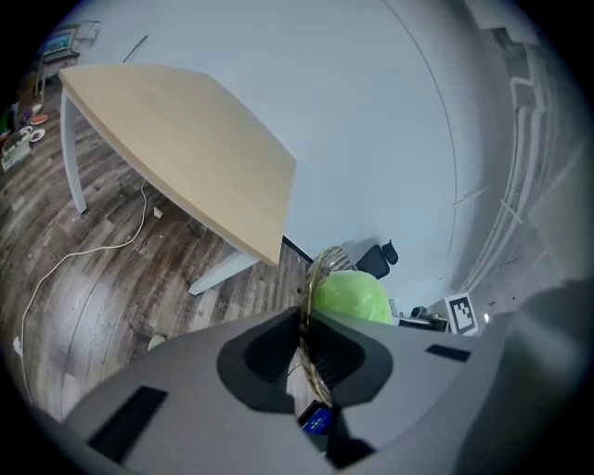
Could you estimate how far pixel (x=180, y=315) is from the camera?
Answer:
Around 58.8 cm.
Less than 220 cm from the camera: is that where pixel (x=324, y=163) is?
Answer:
Yes.
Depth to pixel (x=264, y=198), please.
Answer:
Around 45.6 cm.
